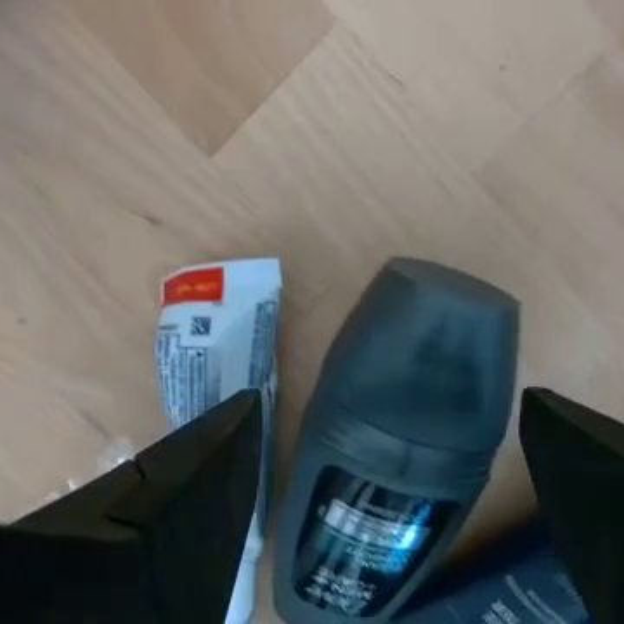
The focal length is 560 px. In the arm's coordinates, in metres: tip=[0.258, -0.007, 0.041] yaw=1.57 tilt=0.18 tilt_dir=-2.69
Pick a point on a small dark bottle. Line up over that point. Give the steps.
Small dark bottle: pixel (406, 441)
Where the gripper would land: (389, 402)
Error right in the picture ≈ 0.004 m
Error up in the picture ≈ -0.008 m
Picture right, in the arm's axes = (cos(yaw), sin(yaw)) = (cos(1.57), sin(1.57)) = (0.001, 1.000)
Picture up, in the arm's axes = (-sin(yaw), cos(yaw)) = (-1.000, 0.001)
Move = error right · picture right + error up · picture up = 0.004 · (0.001, 1.000) + (-0.008) · (-1.000, 0.001) = (0.008, 0.004) m
New position = tip + move = (0.258, -0.007) + (0.008, 0.004) = (0.266, -0.003) m
Length of the move = √(0.008² + 0.004²) = 0.009 m
Already lined up (within 0.02 m)? 0.009 < 0.02, so yes
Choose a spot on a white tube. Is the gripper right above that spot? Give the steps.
White tube: pixel (203, 375)
Where the gripper would land: (389, 402)
Error right in the picture ≈ -0.044 m
Error up in the picture ≈ -0.002 m
Picture right, in the arm's axes = (cos(yaw), sin(yaw)) = (cos(1.57), sin(1.57)) = (0.001, 1.000)
Picture up, in the arm's axes = (-sin(yaw), cos(yaw)) = (-1.000, 0.001)
Move = error right · picture right + error up · picture up = -0.044 · (0.001, 1.000) + (-0.002) · (-1.000, 0.001) = (0.002, -0.044) m
New position = tip + move = (0.258, -0.007) + (0.002, -0.044) = (0.260, -0.051) m
Length of the move = √(0.002² + (-0.044)²) = 0.044 m
Lined up (within 0.02 m)? 0.044 ≥ 0.02, so no
